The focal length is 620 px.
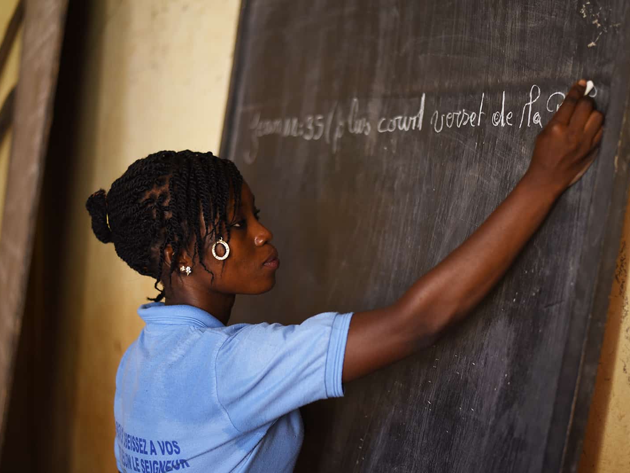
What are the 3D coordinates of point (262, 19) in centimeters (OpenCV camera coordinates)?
(-14, -60, 170)

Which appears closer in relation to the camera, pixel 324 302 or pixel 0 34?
pixel 324 302

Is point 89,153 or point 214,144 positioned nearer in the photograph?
point 214,144

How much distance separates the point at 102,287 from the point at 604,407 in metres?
1.98

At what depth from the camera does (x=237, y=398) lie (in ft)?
2.94

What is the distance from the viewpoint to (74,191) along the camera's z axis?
2659 millimetres

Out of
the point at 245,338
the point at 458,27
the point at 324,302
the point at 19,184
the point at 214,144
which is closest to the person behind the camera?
the point at 245,338

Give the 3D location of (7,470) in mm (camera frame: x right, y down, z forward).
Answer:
(-1402, 1065, 2847)

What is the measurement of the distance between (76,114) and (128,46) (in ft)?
1.44

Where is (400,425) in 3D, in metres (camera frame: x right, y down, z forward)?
(0.15, 0.34, 1.12)

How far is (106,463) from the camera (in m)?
2.45

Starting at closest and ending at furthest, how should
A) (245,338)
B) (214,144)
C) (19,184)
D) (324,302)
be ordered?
(245,338) < (324,302) < (214,144) < (19,184)

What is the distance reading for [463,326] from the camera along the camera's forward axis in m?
1.02

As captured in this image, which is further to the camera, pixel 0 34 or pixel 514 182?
pixel 0 34

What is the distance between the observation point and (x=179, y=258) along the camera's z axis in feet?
3.42

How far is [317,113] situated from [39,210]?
5.96 ft

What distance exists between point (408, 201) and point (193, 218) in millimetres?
411

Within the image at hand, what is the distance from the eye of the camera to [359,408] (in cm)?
121

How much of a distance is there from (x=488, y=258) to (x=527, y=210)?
0.29 ft

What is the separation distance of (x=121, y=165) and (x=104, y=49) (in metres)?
0.52

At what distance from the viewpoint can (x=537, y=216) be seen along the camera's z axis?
2.83 ft

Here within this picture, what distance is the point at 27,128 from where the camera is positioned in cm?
228

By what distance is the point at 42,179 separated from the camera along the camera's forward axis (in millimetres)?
2210
